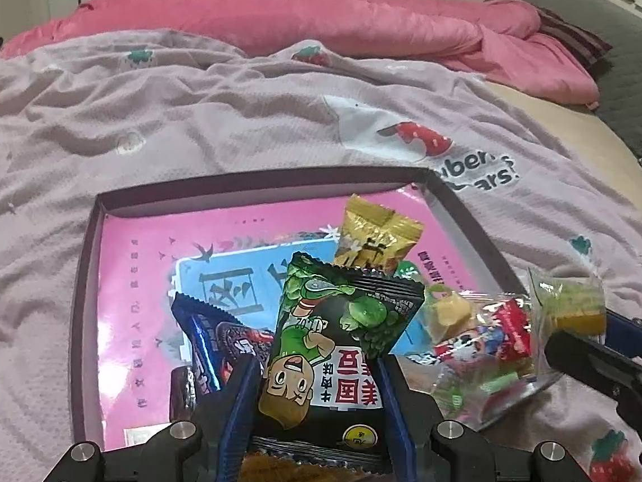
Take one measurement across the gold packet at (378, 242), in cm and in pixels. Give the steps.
Physical size ~ 3.6 cm
Endpoints: (339, 227), (406, 253)
Size in pixels = sqrt((406 - 339)**2 + (253 - 227)**2) = 72 px
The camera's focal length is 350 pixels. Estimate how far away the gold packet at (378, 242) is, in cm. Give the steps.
Distance from the camera = focal length * physical size / size in pixels = 350 * 3.6 / 72 = 17.5 cm
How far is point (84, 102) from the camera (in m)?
0.324
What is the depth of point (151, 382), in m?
0.176
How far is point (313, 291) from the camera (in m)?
0.118
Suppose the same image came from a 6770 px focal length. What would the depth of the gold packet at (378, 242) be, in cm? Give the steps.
Distance from the camera = focal length * physical size / size in pixels = 6770 * 3.6 / 72 = 338.5 cm
